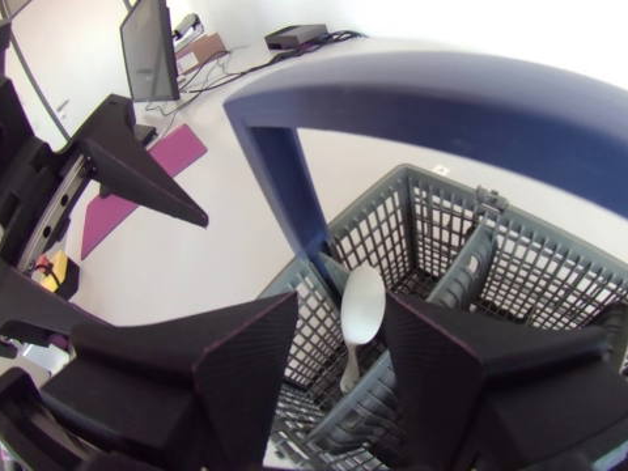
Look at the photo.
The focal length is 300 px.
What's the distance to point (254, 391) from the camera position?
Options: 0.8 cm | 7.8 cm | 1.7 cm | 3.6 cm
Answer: 7.8 cm
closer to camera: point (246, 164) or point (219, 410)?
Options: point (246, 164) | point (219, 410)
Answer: point (219, 410)
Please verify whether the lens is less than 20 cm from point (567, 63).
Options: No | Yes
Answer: No
